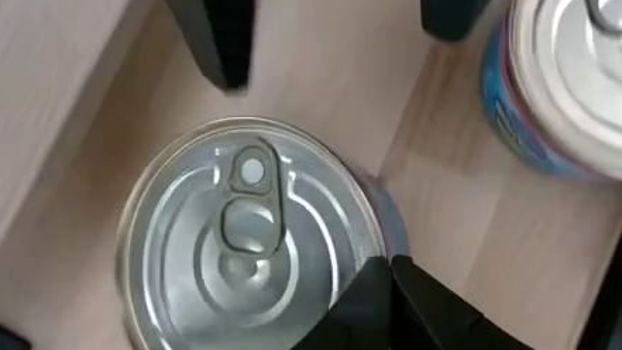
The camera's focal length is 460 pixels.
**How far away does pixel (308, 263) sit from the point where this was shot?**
~112 mm

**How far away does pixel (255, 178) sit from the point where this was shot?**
~115 mm

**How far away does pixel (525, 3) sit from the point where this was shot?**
~132 mm

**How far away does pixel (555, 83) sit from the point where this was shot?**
~131 mm

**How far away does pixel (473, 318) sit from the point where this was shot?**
~70 mm

